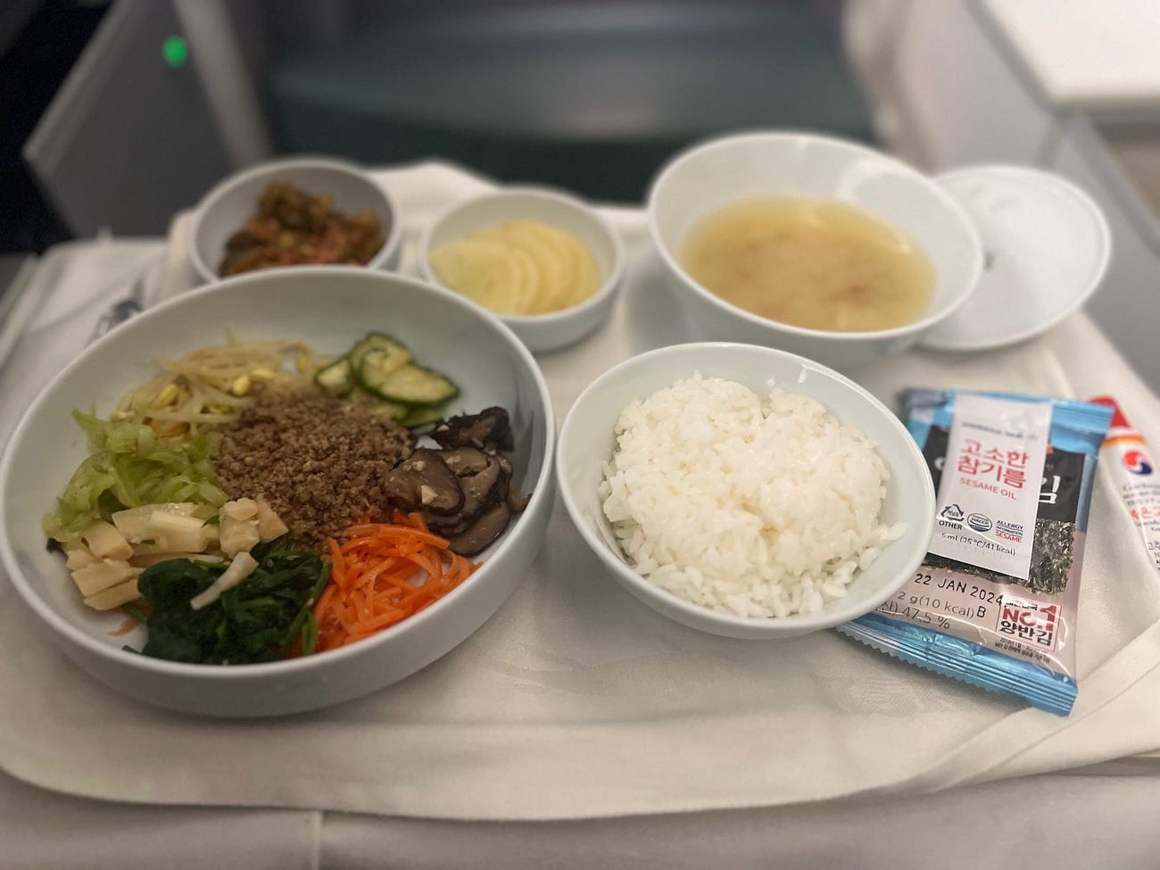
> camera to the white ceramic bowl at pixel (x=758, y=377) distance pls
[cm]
About 33.7 cm from the camera.
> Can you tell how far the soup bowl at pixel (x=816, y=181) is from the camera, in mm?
I'd estimate 429 mm.
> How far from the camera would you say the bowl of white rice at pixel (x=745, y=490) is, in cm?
The camera is 29.7 cm from the bowl of white rice at pixel (x=745, y=490).
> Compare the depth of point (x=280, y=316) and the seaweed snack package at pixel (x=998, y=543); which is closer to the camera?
Looks like the seaweed snack package at pixel (x=998, y=543).
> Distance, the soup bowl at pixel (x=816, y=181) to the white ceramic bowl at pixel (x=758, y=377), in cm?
It comes to 13.4 cm.
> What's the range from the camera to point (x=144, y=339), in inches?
The depth is 13.8 in.
